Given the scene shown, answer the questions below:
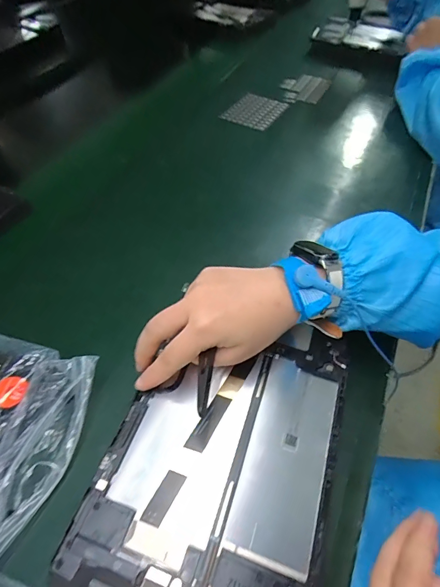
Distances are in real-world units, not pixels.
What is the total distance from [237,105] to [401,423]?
92.3 centimetres

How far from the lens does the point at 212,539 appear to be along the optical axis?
0.713 feet

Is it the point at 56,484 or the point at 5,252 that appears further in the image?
the point at 5,252

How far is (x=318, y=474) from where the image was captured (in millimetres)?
242

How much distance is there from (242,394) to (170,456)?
6.6cm

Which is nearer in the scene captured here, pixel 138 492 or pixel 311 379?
pixel 138 492

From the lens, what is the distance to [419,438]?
0.99m

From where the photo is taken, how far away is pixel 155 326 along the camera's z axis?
26.1cm

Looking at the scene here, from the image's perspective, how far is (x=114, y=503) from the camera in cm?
23.1

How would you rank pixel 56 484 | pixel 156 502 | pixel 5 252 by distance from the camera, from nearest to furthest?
pixel 156 502, pixel 56 484, pixel 5 252

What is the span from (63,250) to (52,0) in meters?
1.34

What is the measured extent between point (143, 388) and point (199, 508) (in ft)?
0.29

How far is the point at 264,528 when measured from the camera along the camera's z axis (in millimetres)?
225

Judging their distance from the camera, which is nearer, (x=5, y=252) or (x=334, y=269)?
(x=334, y=269)

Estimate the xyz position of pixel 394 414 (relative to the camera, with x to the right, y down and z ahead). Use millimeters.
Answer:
(491, 342, 1022)

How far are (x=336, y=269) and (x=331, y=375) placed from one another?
0.277 feet

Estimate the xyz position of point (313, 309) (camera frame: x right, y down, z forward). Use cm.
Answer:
(6.3, 1.1, 24.4)

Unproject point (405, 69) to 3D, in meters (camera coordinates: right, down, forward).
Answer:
(0.299, -0.360, 0.584)

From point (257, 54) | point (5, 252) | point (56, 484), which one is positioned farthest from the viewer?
point (257, 54)

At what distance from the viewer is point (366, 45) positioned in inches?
28.81

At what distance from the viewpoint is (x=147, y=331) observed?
263 millimetres

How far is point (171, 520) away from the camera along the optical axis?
0.23 m

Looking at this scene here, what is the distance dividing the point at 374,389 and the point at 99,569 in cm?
23.6
